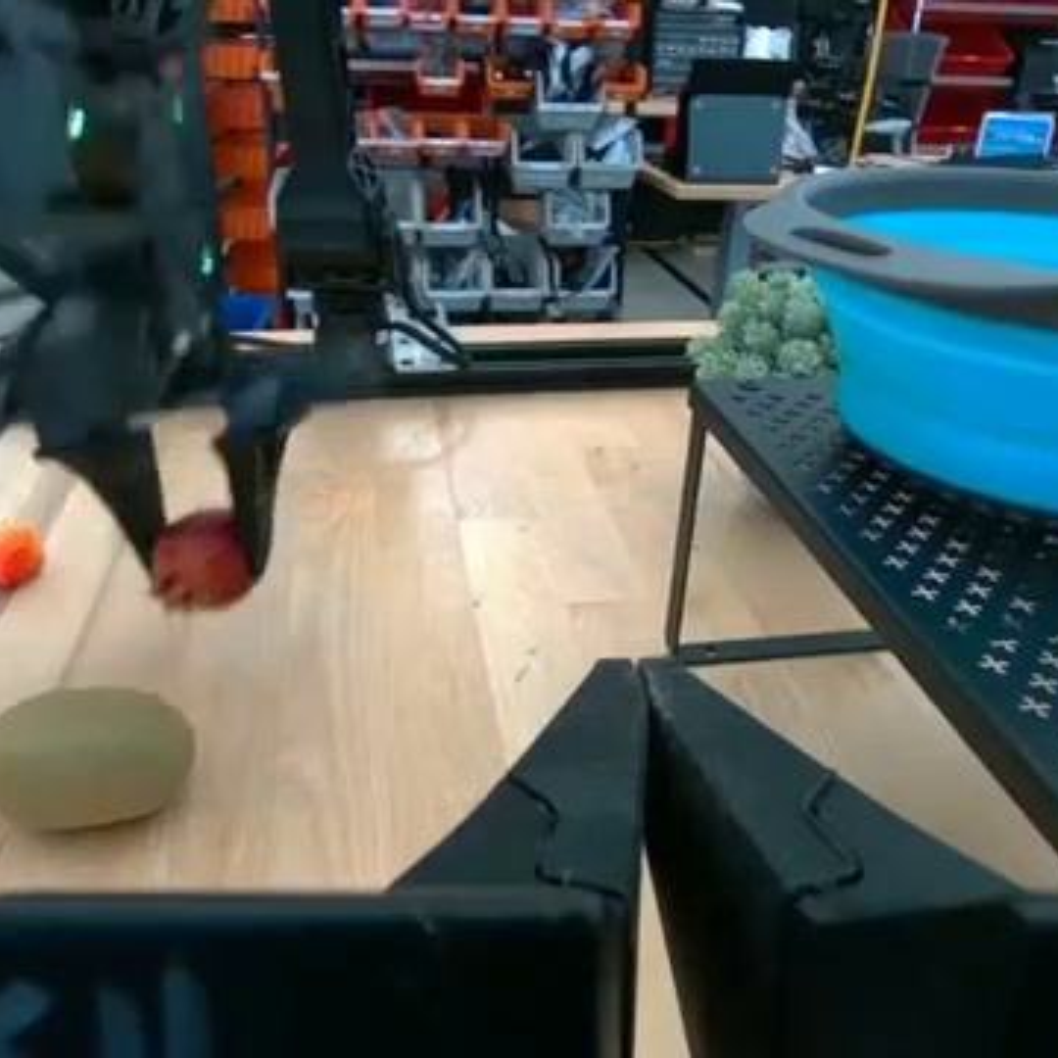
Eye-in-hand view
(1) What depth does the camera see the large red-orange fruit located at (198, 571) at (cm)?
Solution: 41.1 centimetres
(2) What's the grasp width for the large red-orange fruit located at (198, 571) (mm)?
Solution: 40 millimetres
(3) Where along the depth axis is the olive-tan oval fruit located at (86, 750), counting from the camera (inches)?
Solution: 12.9 inches
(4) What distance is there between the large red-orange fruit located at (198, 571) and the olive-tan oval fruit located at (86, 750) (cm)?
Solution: 10.2 centimetres
